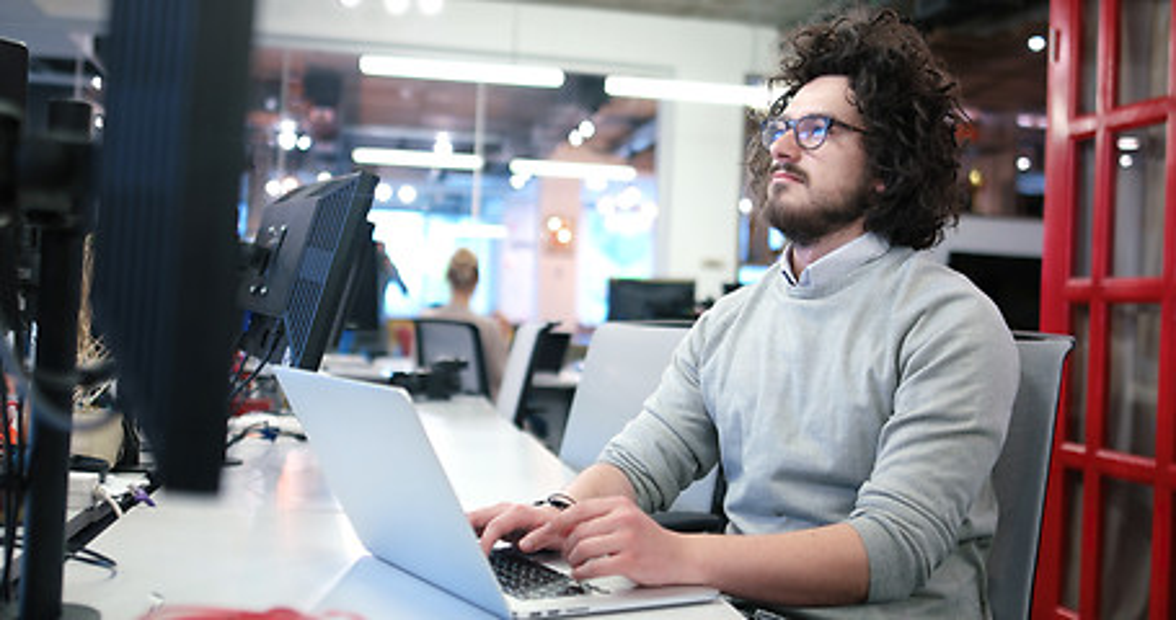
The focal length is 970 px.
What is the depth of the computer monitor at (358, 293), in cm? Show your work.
Endpoints: (374, 223), (337, 350)
Real size ≈ 34.0 cm
Size in pixels = √((374 − 337)² + (350 − 223)²) = 132 px
Distance from the camera = focal length × real size ÷ size in pixels = 970 × 34.0 ÷ 132 = 249.8 cm
